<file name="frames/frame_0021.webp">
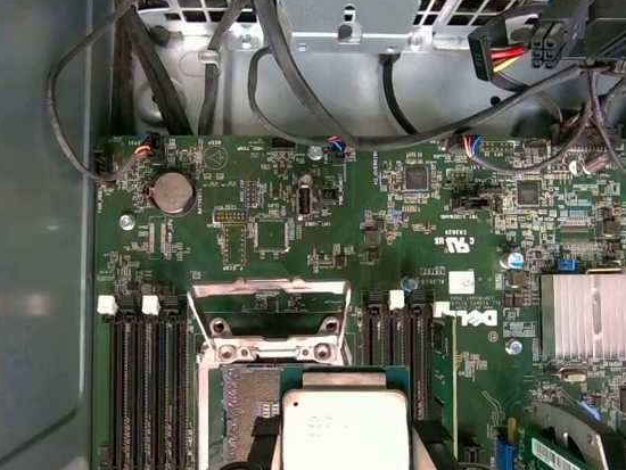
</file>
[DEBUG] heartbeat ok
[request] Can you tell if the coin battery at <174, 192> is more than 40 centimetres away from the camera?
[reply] no
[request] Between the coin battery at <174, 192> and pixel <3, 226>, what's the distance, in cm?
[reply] About 7.8 centimetres.
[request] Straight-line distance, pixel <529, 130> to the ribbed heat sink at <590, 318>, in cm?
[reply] Around 10.4 centimetres.
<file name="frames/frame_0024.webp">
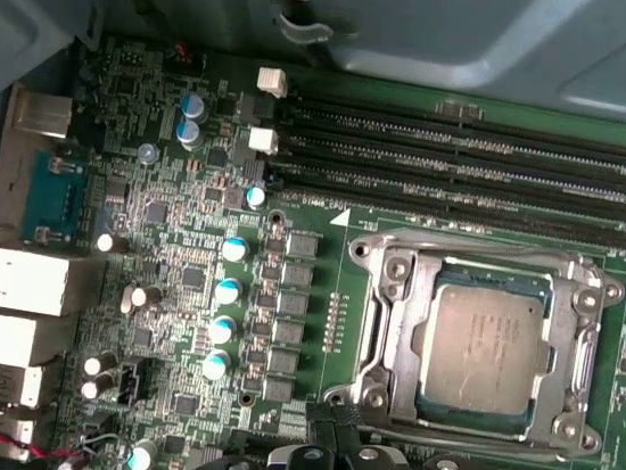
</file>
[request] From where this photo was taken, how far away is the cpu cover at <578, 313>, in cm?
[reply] 16.0 centimetres, roughly.
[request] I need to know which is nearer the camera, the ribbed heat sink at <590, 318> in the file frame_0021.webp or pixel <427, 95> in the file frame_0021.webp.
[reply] That's the ribbed heat sink at <590, 318> in the file frame_0021.webp.
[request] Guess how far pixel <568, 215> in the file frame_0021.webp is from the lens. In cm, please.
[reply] It's about 23.4 centimetres away.
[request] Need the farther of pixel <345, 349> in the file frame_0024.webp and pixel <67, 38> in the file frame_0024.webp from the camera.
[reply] The farther one is pixel <345, 349> in the file frame_0024.webp.
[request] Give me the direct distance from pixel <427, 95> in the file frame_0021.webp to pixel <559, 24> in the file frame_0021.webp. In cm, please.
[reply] Approximately 10.5 centimetres.
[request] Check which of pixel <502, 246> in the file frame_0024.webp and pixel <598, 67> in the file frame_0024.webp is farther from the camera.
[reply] That's pixel <502, 246> in the file frame_0024.webp.
